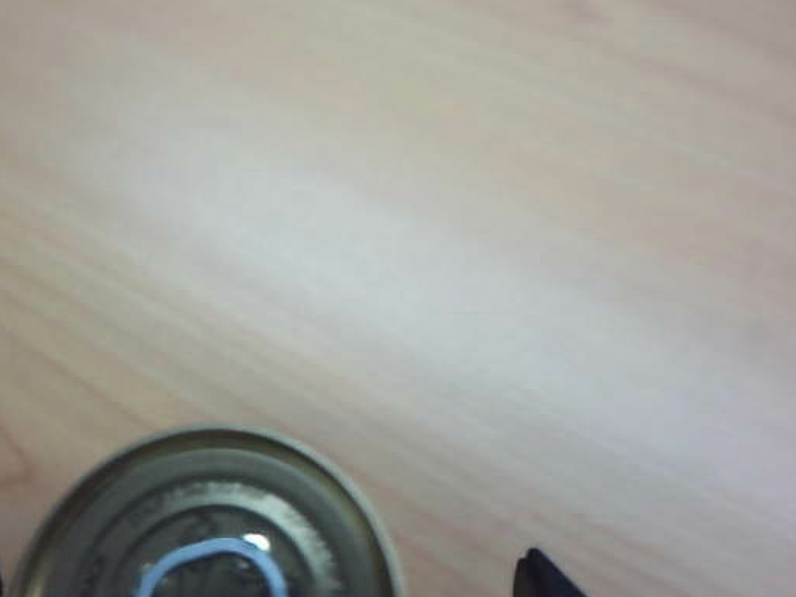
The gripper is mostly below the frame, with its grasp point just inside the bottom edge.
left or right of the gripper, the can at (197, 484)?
Left for the can at (197, 484).
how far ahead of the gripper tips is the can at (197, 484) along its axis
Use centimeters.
About 1.4 centimeters along the axis.
